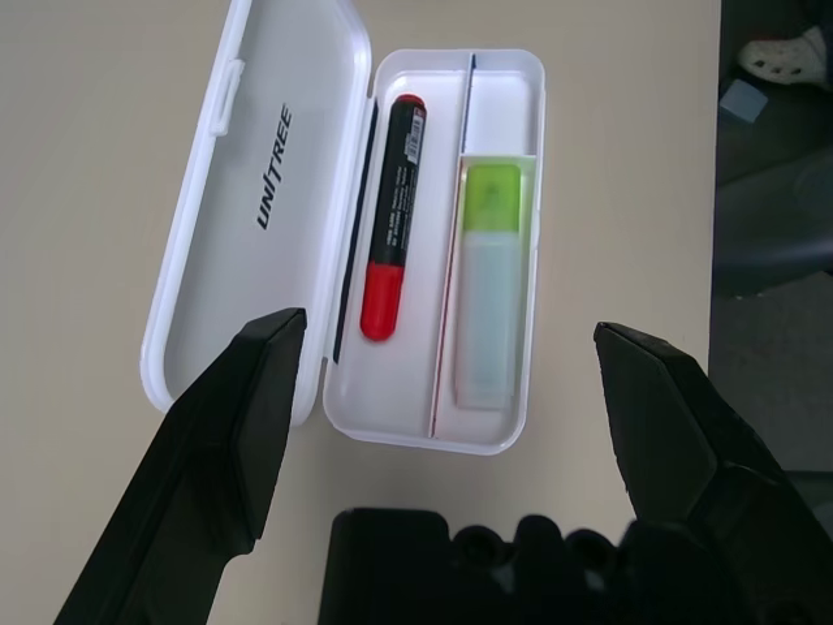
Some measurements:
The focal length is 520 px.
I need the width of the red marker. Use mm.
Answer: About 17 millimeters across.
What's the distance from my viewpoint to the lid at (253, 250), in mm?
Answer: The camera is 196 millimeters from the lid at (253, 250).
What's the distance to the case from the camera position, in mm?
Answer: Looks like 209 millimeters.
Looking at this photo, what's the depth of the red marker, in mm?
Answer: About 252 millimeters from the camera.
